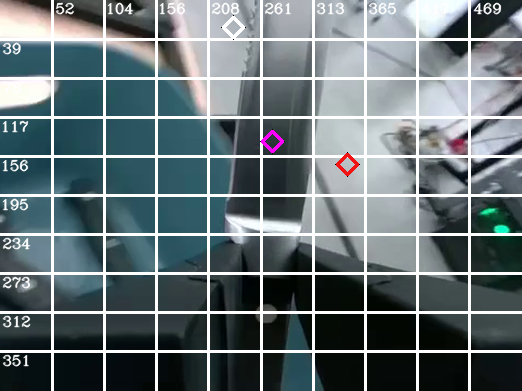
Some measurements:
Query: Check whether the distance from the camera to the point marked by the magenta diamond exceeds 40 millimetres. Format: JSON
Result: {"estimate": true}
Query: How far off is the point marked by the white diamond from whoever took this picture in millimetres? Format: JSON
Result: {"estimate_mm": 2573}
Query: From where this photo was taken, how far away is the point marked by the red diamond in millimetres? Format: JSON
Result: {"estimate_mm": 2393}
